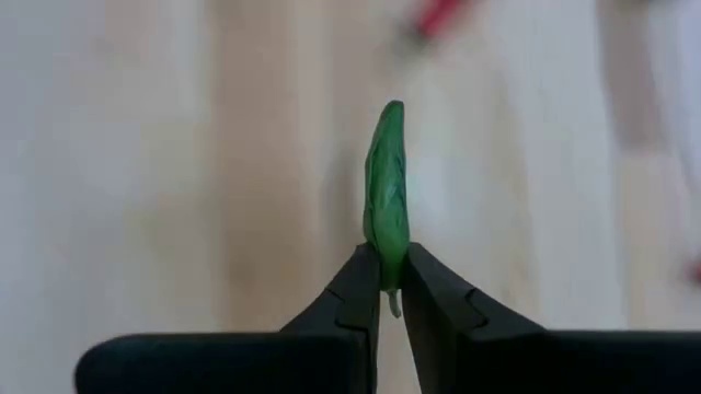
Input: Let me know the depth of point 633,93. Round it.
Output: 16 centimeters
Input: In this picture, how far from the camera is point 312,280? Round it.
Output: 14 centimeters
Input: Checking: how far is point 508,176 from my camera right now? Round it.
Output: 15 centimeters
